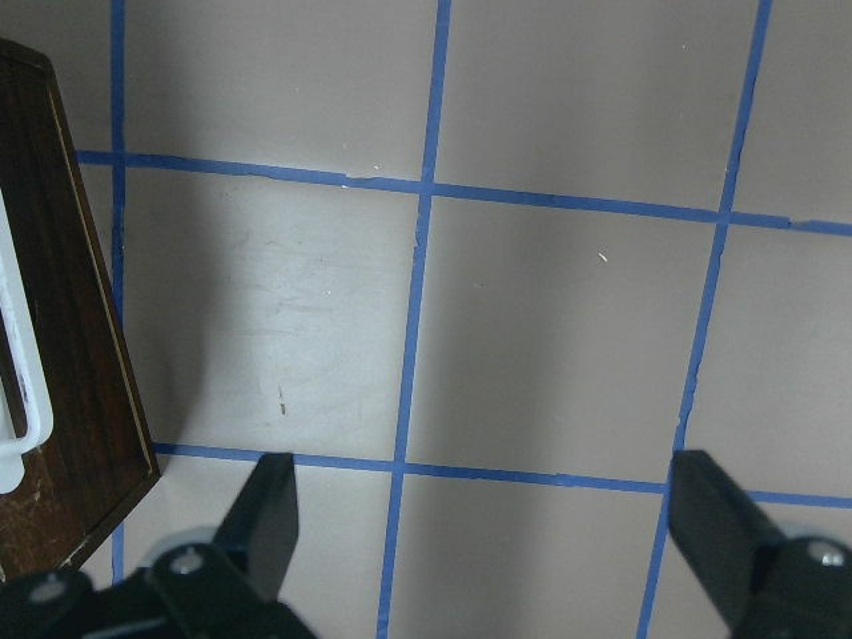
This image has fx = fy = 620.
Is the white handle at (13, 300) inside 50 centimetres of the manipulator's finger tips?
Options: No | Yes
Yes

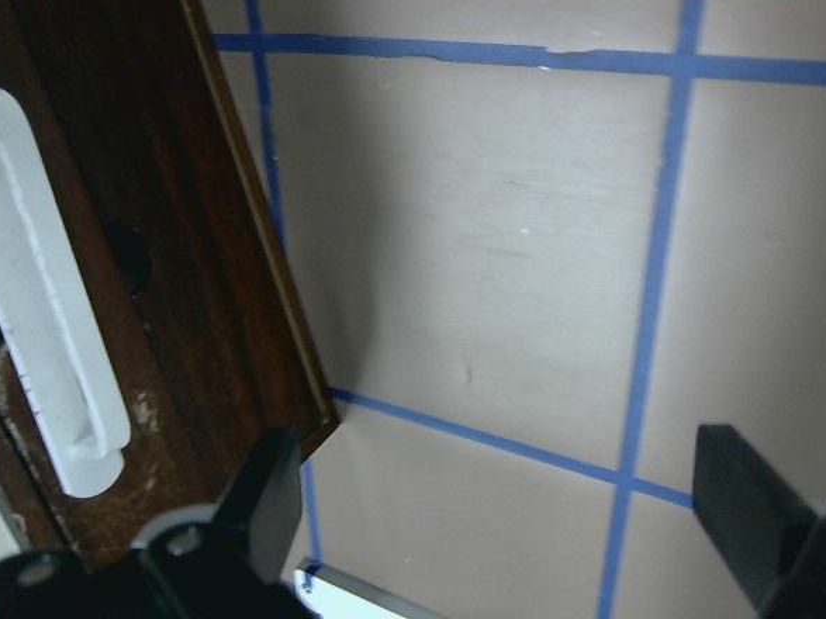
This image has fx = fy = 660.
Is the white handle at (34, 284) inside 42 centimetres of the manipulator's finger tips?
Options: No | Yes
Yes

